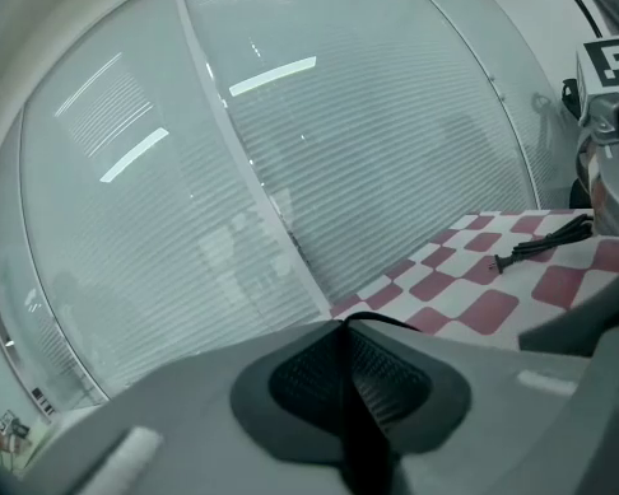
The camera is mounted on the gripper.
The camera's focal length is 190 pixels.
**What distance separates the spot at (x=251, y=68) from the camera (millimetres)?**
~407 millimetres

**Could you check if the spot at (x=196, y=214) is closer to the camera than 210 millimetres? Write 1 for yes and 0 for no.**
0

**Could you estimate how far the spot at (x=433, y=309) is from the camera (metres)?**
~0.280 metres

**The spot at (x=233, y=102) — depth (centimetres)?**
~42.4 centimetres

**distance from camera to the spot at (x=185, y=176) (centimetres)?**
~44.7 centimetres

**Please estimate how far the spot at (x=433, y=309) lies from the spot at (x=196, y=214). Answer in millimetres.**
~566 millimetres

